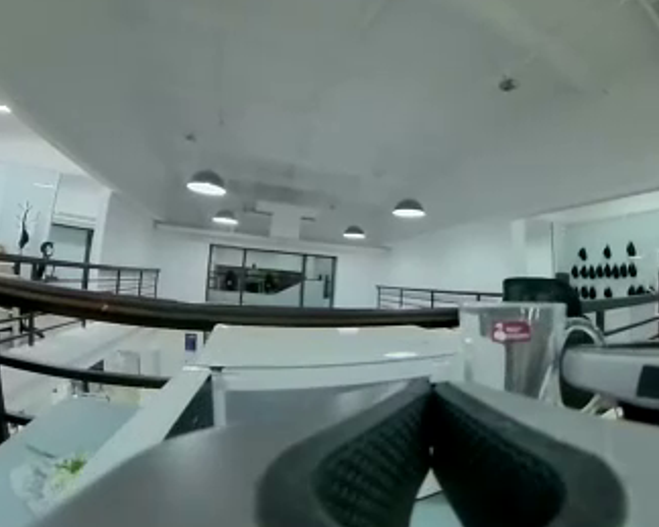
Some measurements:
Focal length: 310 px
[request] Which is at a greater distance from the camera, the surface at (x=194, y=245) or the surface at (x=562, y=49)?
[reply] surface at (x=194, y=245)
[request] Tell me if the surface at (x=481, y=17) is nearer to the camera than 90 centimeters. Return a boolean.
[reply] False
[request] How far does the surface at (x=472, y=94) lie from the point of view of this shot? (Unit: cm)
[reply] 344
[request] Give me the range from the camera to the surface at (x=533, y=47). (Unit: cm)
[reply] 219
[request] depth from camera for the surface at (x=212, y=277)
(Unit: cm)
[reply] 732
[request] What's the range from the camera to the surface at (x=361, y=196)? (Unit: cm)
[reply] 703
